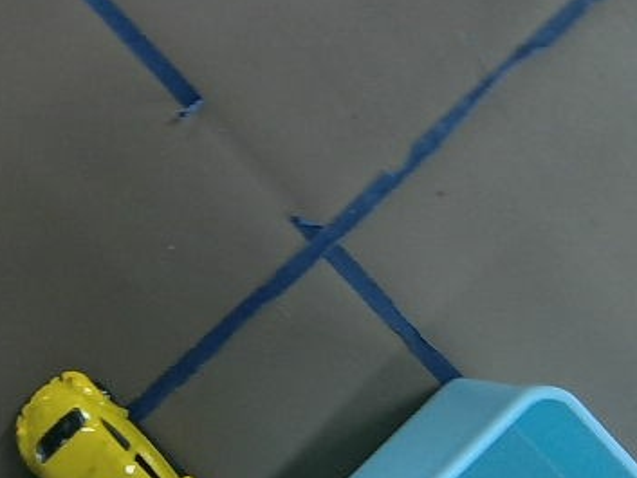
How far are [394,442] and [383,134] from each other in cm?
14.4

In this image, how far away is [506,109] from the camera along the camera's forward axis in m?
0.416

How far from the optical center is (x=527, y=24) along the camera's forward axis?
1.370 ft

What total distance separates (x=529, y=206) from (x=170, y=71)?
18.5cm

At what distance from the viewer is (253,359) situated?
39.8 cm

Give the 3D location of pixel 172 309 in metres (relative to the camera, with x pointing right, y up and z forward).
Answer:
(-0.070, -0.034, 0.394)

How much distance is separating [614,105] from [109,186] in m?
0.247

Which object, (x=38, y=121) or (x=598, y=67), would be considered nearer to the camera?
(x=38, y=121)

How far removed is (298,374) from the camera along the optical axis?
40.0 cm

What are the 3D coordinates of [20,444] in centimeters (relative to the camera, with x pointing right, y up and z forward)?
(-13.4, -9.3, 36.6)

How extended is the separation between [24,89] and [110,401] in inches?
6.09

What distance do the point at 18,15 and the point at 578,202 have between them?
0.285m

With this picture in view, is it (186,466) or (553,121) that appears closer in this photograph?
(186,466)

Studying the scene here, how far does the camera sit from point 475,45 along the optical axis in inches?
16.31

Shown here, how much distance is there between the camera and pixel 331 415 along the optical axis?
0.402 metres

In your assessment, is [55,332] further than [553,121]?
No

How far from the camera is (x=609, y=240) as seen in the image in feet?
1.378

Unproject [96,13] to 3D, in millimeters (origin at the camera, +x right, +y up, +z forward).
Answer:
(-107, 109, 393)

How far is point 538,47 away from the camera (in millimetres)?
418

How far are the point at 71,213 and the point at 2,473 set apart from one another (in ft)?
0.417

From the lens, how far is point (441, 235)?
41.0 cm
